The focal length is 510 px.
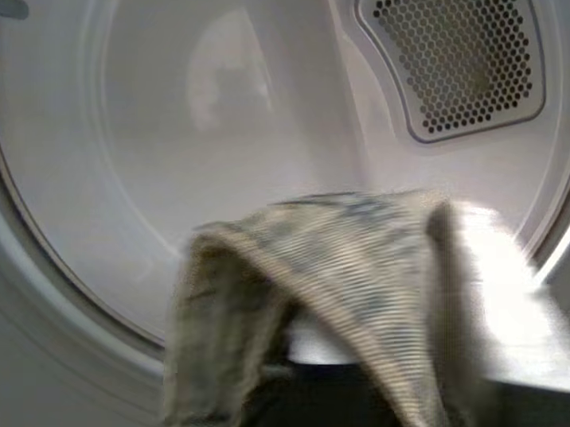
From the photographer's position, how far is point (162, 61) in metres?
0.508

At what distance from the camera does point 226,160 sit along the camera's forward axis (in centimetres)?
53.3

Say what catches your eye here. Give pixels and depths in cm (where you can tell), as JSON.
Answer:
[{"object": "striped grey-beige garment", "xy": [337, 271]}, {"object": "dryer drum", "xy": [217, 113], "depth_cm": 53.5}]

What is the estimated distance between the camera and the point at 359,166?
54.5 centimetres

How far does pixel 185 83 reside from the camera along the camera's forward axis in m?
0.522

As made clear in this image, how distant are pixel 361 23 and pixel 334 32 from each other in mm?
29

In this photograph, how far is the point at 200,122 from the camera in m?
0.532

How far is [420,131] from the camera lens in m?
0.541

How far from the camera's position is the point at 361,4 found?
19.89 inches

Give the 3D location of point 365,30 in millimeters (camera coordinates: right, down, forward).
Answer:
(81, -181, 514)

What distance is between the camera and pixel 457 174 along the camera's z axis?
21.98 inches

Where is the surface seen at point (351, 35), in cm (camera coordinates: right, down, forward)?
(6.7, -17.6, 51.5)
